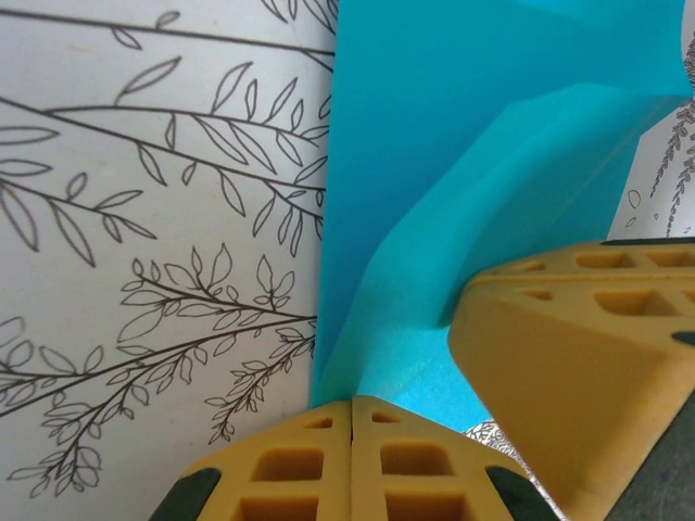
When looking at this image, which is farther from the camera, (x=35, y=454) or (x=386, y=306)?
(x=386, y=306)

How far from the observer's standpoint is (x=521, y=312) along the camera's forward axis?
73 mm

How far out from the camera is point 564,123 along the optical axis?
3.56 inches

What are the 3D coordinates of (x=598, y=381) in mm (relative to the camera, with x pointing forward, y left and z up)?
(62, -38, -18)

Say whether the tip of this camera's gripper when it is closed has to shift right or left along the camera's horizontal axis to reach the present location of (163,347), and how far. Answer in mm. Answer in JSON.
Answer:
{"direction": "left", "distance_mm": 30}

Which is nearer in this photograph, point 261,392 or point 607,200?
point 261,392

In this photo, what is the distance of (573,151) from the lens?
3.73 inches

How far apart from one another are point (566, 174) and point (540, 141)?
15mm

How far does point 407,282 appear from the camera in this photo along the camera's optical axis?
0.083 m

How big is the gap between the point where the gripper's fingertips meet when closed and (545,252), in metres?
0.058

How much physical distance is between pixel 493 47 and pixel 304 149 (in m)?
0.040

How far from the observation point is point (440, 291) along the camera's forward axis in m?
0.087

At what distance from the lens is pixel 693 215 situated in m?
0.155

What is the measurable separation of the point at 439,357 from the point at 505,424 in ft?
0.082

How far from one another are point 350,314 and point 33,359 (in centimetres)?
4.9

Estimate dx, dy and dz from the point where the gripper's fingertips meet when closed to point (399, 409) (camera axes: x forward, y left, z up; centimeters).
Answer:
(-1.0, -0.9, 0.6)

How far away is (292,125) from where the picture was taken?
0.210 ft

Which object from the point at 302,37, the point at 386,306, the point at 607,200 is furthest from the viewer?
the point at 607,200

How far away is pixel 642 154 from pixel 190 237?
0.125 m

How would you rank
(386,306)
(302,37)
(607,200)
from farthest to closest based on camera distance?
(607,200) > (386,306) > (302,37)

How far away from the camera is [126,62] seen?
5.0cm

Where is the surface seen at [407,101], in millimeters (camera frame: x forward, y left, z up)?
(70, -11, 26)

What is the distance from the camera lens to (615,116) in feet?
0.329

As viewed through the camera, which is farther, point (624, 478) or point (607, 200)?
point (607, 200)

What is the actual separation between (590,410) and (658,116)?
0.305 ft

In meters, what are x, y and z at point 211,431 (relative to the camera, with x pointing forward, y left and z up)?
(0.077, 0.024, -0.031)

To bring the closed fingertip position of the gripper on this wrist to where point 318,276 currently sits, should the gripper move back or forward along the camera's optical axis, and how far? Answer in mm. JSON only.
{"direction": "back", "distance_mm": 17}
